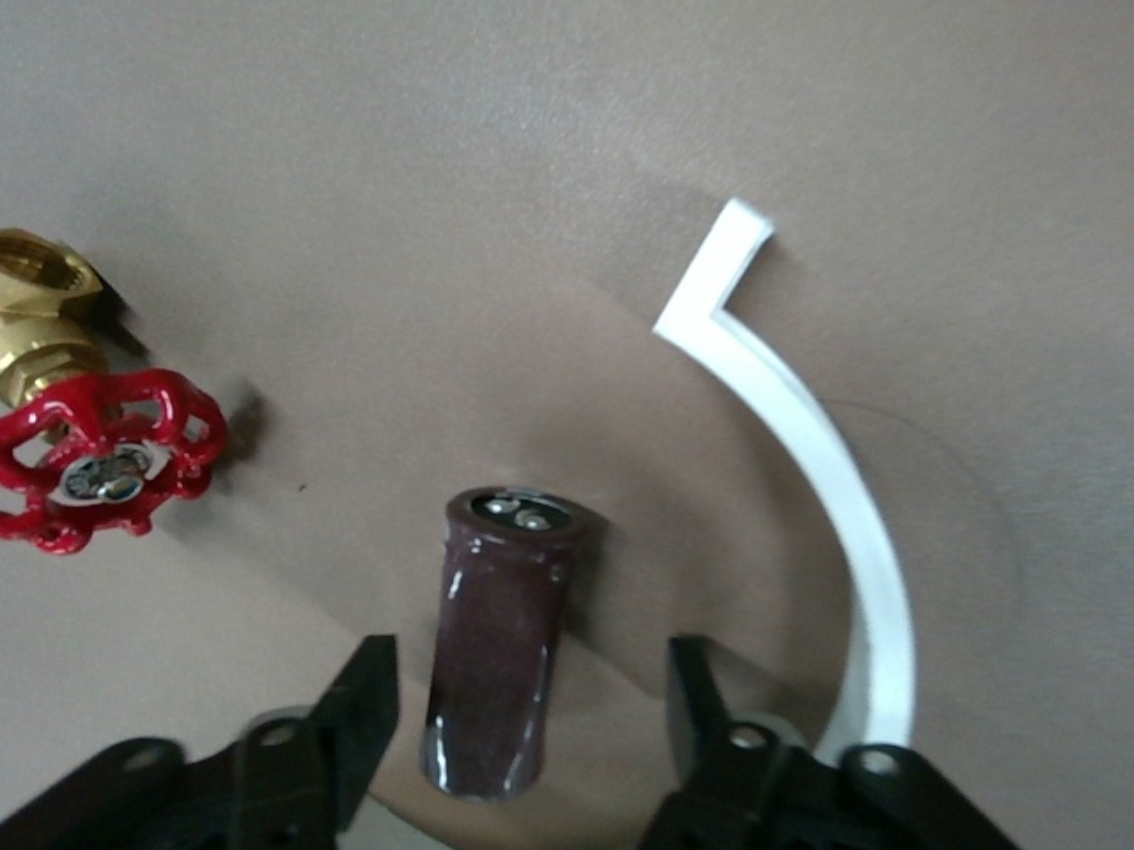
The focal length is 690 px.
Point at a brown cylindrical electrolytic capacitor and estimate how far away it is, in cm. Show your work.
Location: (502, 638)
Edges: (460, 795), (526, 489)
Size in the image = √((526 − 460)² + (795 − 489)²) = 313 px
Real size ≈ 6.5 cm
Distance = focal length × real size / size in the image = 690 × 6.5 / 313 = 14.3 cm
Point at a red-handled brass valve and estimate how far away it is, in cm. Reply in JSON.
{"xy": [89, 443], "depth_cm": 13.4}
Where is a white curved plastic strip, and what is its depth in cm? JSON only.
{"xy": [833, 514], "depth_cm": 12.1}
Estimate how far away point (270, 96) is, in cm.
15.3
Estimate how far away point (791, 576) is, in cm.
14.6
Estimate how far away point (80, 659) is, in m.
0.201
